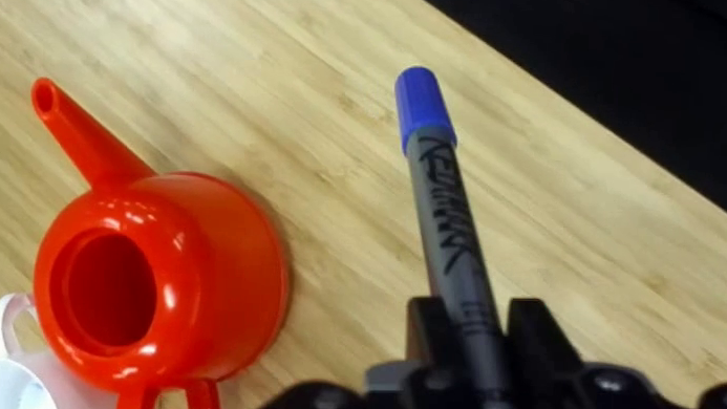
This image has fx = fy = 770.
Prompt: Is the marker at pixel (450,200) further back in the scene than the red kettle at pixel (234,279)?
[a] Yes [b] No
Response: b

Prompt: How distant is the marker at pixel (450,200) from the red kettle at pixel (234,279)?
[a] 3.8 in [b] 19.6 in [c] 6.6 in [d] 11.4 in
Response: c

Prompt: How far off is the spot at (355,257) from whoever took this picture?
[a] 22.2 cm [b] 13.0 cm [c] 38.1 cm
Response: c

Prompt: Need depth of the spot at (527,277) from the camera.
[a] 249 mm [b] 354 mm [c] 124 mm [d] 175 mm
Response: b

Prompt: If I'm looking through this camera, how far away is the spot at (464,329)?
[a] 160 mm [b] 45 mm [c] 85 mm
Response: a

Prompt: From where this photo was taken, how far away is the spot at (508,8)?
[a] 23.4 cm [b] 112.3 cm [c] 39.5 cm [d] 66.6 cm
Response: b

